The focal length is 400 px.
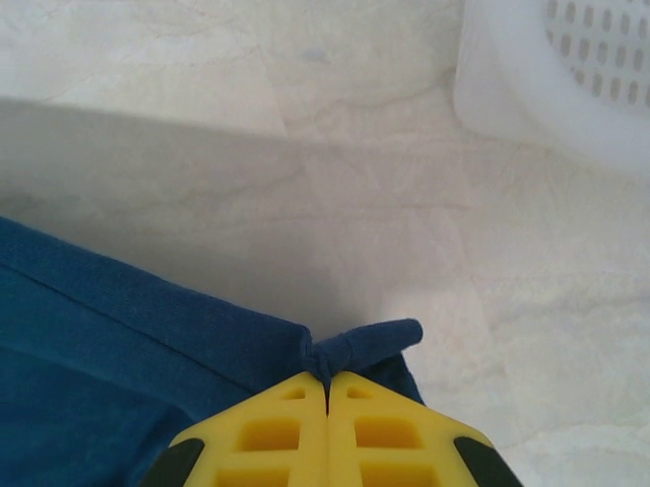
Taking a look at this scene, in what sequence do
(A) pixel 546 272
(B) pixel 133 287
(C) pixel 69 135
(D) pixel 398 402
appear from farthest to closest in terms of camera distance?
(A) pixel 546 272 > (C) pixel 69 135 > (B) pixel 133 287 > (D) pixel 398 402

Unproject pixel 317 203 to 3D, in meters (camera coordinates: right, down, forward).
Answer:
(-0.001, -0.019, 0.185)

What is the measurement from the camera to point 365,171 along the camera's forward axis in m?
0.19

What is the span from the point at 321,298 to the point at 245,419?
4.56 inches

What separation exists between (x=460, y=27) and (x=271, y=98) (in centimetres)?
9.7

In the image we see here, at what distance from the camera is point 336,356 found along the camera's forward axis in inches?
3.60

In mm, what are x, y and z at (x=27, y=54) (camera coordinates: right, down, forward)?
(-127, -83, 172)

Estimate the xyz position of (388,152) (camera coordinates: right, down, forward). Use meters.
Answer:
(0.032, -0.043, 0.187)

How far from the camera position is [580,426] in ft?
0.65

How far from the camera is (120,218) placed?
17.7cm

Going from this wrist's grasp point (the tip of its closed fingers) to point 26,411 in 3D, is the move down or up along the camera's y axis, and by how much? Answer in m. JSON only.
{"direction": "down", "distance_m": 0.037}

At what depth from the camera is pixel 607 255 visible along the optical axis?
0.20m

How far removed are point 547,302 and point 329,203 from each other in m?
0.12

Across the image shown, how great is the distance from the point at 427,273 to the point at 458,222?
29mm

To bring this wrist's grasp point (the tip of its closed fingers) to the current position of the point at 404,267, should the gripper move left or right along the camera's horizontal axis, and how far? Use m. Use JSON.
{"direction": "right", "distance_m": 0.038}

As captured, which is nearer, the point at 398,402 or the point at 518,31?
the point at 398,402

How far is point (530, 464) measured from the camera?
0.20 m

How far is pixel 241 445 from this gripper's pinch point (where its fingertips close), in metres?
0.03

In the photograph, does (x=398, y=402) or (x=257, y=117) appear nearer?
(x=398, y=402)

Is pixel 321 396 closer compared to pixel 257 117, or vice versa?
pixel 321 396

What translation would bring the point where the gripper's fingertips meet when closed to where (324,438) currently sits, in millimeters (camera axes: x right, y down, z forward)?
(-1, -4, -29)

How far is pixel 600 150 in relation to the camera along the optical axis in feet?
0.64

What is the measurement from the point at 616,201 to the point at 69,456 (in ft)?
0.93

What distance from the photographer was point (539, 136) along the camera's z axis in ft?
0.62

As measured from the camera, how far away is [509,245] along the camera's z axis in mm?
194

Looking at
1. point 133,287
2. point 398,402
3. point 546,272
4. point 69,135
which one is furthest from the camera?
point 546,272

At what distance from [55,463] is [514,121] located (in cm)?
26.0
